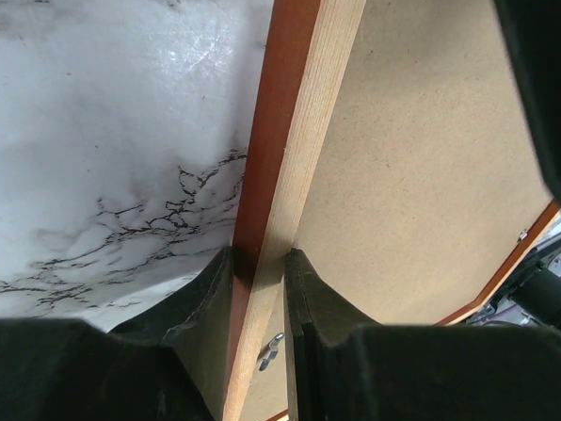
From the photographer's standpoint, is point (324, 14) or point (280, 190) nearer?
point (324, 14)

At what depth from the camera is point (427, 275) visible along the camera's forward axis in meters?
0.272

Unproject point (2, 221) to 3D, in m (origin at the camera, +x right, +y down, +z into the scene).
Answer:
(-0.072, 0.003, 0.094)

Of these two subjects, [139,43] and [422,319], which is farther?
[422,319]

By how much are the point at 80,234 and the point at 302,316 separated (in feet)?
0.237

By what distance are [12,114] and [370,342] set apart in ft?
0.293

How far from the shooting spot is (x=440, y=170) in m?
0.185

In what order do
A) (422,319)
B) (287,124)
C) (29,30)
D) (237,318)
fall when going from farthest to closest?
(422,319), (237,318), (287,124), (29,30)

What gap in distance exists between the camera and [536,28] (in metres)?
0.076

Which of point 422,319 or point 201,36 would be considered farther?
point 422,319

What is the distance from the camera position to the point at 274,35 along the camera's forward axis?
10.0 centimetres

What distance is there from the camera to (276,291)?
0.152 m

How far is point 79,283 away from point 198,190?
0.163 feet

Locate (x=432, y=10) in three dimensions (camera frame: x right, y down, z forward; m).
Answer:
(0.049, -0.065, 0.119)

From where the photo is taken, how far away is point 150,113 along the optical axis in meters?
0.098

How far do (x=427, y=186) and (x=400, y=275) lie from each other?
0.079 metres

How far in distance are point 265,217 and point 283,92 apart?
41 mm

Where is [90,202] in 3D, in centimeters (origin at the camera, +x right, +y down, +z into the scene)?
(-5.4, -0.2, 10.4)

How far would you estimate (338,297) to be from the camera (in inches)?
3.72

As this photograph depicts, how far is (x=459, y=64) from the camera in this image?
144 millimetres

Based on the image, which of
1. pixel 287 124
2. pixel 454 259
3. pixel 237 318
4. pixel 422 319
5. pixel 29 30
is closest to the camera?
pixel 29 30

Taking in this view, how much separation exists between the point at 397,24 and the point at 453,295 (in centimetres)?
30.0

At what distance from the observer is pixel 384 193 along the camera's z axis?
16.9 cm
